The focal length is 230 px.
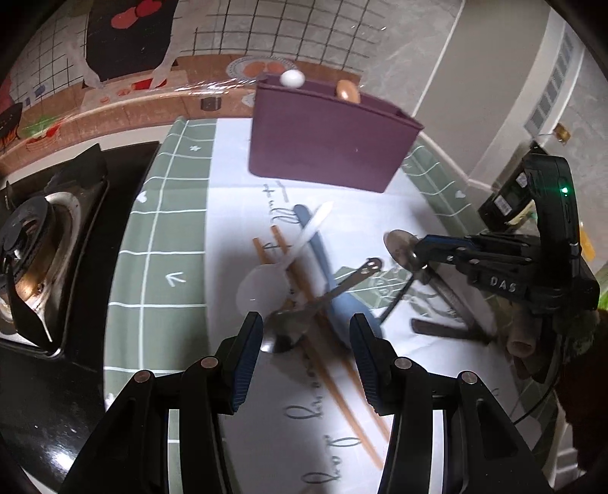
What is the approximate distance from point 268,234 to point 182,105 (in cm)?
28.2

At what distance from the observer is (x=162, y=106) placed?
263 millimetres

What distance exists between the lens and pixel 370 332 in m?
0.10

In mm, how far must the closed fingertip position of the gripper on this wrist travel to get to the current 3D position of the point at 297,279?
59

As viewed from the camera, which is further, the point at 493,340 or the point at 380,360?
the point at 493,340

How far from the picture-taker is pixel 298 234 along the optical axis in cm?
21.4

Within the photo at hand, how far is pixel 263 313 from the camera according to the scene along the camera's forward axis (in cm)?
16.2

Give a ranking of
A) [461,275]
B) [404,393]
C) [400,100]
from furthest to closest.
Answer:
1. [400,100]
2. [461,275]
3. [404,393]

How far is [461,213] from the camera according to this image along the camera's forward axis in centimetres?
30.6

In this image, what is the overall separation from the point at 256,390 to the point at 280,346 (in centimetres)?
3.5

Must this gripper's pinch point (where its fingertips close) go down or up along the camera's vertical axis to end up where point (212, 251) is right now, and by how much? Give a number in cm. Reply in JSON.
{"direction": "up", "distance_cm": 3.9}

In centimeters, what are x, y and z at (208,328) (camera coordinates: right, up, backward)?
(-6.6, -4.9, -14.5)

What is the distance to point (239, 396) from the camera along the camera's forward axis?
7.1 centimetres

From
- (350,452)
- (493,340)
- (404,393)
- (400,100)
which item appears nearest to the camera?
(404,393)

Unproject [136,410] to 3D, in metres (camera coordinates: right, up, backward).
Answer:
(-0.052, -0.047, -0.046)

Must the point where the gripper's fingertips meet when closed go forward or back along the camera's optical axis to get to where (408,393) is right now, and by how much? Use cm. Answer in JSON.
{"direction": "back", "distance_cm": 7.2}

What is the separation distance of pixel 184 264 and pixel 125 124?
12.57 inches

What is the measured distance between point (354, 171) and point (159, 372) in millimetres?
271

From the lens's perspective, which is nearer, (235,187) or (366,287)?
(366,287)

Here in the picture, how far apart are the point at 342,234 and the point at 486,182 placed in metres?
0.34

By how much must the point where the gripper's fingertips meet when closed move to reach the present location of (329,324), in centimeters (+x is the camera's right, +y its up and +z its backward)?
(1.8, -1.6, -3.8)

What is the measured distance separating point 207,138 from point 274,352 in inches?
11.41

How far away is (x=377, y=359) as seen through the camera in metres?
0.08

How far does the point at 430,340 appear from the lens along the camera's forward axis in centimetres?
17.8

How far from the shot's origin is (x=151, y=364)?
0.12 m

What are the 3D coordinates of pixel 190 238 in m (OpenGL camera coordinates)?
(-0.098, 0.016, -0.182)

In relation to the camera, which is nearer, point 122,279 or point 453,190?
point 122,279
